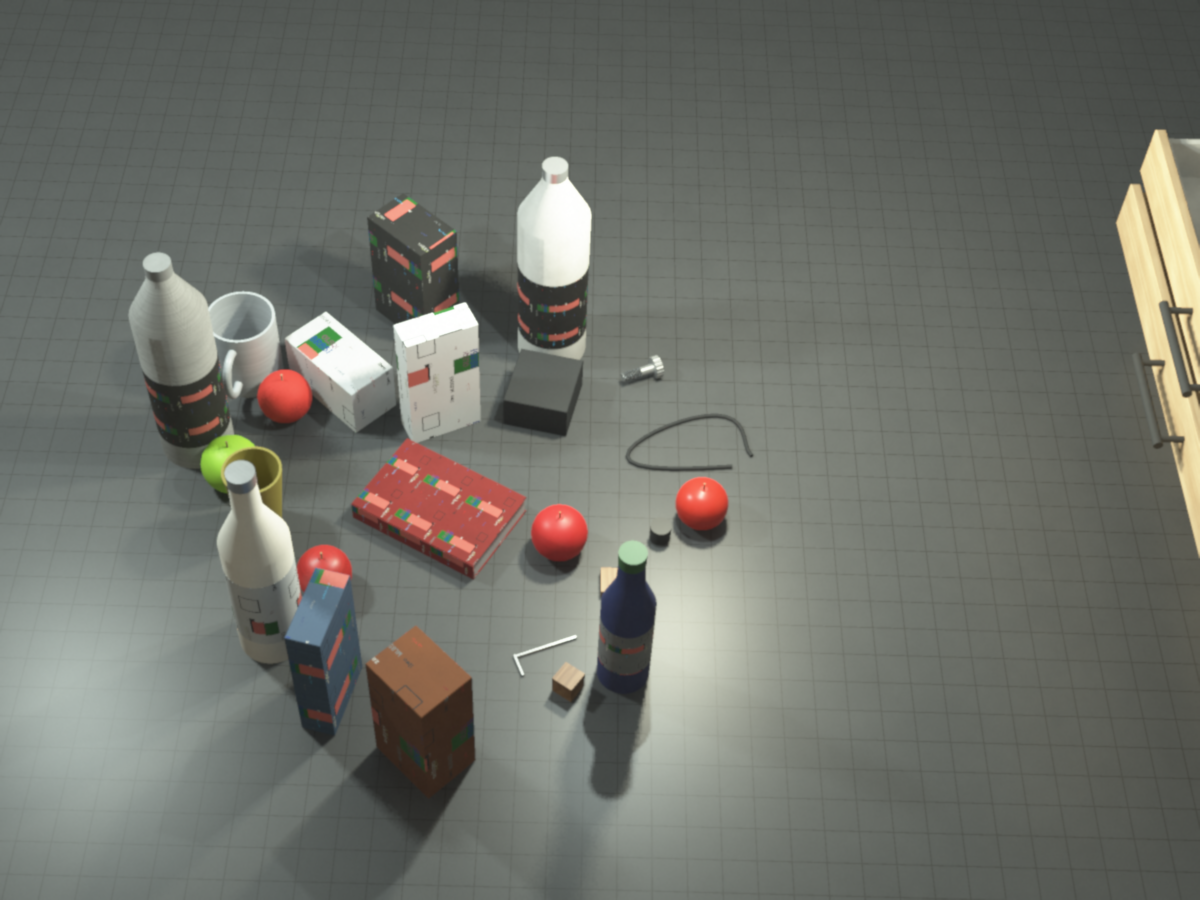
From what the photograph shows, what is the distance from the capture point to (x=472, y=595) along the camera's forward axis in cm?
201.4

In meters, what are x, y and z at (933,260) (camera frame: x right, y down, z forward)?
(0.458, -0.260, 2.384)

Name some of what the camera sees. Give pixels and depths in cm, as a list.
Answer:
- bottle (627, 624): 183.0 cm
- cap (660, 531): 205.2 cm

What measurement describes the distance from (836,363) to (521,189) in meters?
0.52

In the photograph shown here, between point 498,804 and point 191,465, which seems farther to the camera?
point 191,465

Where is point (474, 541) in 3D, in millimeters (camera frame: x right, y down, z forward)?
(-147, 107, 2028)

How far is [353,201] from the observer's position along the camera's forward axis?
7.928ft

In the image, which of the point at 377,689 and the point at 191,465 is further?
the point at 191,465

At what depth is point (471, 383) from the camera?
6.932ft

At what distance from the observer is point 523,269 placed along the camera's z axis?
2117mm

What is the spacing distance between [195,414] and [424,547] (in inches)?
12.27

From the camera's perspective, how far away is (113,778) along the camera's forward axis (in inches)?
72.94

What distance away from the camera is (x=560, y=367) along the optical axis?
7.134 ft

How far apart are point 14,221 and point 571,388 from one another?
2.716ft

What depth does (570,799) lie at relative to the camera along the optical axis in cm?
185.6

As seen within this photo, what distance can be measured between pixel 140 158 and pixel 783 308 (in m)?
0.93

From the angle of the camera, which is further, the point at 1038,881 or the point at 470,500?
the point at 470,500

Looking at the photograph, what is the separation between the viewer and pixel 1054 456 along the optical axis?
217.4cm
